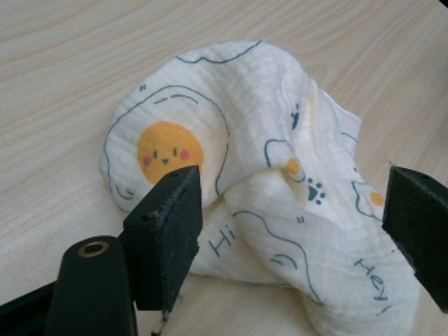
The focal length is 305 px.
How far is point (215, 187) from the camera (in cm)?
15.2
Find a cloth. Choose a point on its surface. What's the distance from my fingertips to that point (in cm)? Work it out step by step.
Where the fingertips would meet: at (293, 188), depth ≈ 11.4 cm
Cloth: at (265, 184), depth ≈ 13.5 cm
Forward = object depth − fingertip depth = 13.5 − 11.4 = 2.1 cm
Right of the fingertips ≈ -1.1 cm
Down from the fingertips ≈ 0.0 cm
Distance = √(forward² + right² + down²) = √(2.1² + (-1.1)² + 0.0²) = 2.4 cm
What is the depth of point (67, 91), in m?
0.174
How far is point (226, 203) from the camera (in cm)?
15.1
